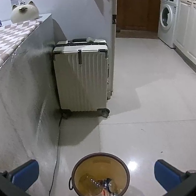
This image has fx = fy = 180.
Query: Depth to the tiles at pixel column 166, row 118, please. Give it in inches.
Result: 52.7in or so.
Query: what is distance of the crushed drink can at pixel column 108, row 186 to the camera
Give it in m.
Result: 0.817m, roughly.
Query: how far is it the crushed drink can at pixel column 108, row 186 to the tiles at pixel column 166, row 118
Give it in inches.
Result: Looks like 30.3in.
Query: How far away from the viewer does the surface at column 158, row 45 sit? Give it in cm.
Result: Looks like 267.1cm.
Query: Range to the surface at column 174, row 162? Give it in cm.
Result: The depth is 101.2cm.
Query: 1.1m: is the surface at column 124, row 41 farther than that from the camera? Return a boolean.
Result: true
